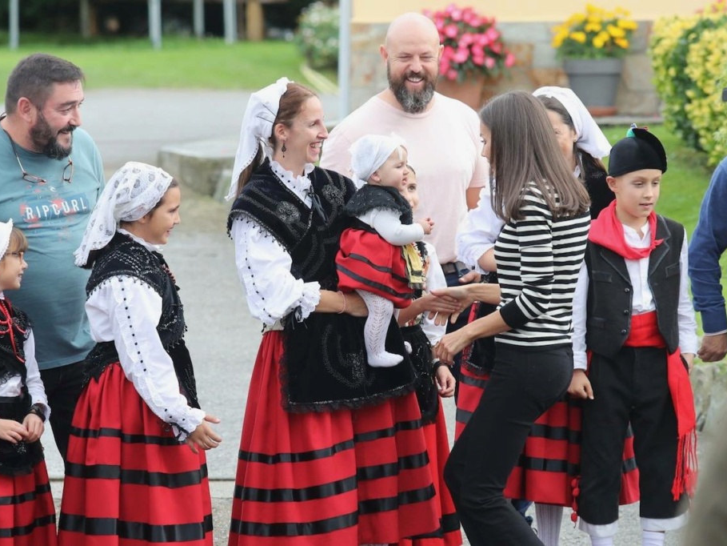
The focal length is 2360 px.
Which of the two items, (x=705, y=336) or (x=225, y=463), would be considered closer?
(x=705, y=336)

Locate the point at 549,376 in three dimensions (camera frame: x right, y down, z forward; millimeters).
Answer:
(575, 321, 7298)

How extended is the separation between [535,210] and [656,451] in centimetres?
133

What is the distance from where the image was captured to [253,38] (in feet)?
206

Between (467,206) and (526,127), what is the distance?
2635mm

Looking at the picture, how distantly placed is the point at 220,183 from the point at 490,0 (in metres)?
3.51

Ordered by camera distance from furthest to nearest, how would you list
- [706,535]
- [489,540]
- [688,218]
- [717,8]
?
[717,8] > [688,218] > [489,540] > [706,535]

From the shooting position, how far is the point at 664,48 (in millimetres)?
19926

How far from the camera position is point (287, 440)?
7.58 meters

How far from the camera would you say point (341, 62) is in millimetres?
23767

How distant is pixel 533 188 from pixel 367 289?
0.68 meters

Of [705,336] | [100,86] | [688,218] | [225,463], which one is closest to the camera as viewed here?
[705,336]

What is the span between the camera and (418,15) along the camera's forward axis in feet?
32.3

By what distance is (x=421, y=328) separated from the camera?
823cm

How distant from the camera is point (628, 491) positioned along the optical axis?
834 cm

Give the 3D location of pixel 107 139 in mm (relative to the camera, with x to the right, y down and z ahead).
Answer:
(-3047, -1586, 28061)

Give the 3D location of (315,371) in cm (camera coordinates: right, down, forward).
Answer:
(-15, 32, 757)

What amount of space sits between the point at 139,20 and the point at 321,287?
5882 cm

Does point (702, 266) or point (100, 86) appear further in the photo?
point (100, 86)

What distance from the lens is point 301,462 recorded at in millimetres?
7587

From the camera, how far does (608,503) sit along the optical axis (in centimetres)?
802

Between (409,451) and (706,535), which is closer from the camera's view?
(706,535)

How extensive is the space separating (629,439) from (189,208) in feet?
45.4
